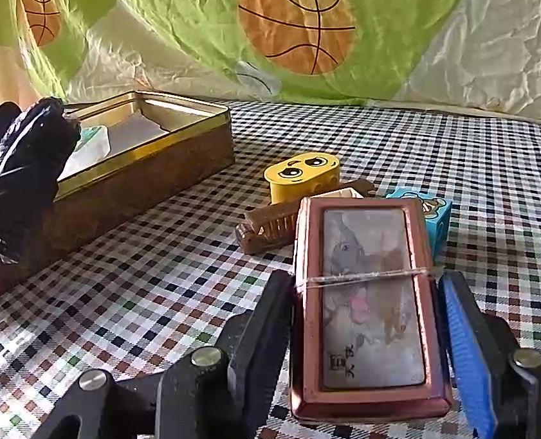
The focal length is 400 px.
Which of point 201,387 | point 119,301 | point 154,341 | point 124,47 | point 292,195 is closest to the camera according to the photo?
point 201,387

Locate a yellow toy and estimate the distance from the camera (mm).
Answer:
(301,176), 271 mm

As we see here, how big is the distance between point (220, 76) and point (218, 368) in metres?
0.53

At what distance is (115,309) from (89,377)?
5.79 inches

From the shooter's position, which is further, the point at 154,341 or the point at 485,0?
the point at 485,0

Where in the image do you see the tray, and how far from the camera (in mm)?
[134, 179], 295 mm

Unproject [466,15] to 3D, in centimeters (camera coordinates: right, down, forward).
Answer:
(21.6, -23.6, 36.9)

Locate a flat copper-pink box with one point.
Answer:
(370, 295)

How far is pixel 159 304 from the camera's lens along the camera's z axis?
0.22 m

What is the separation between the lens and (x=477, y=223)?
25.0 centimetres

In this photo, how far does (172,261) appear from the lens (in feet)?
0.82

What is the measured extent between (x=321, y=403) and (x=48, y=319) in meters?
0.18

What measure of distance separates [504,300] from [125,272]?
22.6 cm

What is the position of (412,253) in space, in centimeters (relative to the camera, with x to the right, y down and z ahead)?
(4.2, 1.1, 11.1)

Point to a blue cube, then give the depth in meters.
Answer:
[437,222], 0.209 meters

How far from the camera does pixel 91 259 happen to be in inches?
10.09

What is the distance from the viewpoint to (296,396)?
3.80 inches

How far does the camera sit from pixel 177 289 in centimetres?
22.7

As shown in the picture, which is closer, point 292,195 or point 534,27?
point 292,195

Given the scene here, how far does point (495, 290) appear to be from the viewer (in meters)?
0.19

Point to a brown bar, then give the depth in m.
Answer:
(270, 229), 0.245 m

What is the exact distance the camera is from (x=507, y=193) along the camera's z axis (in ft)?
0.92
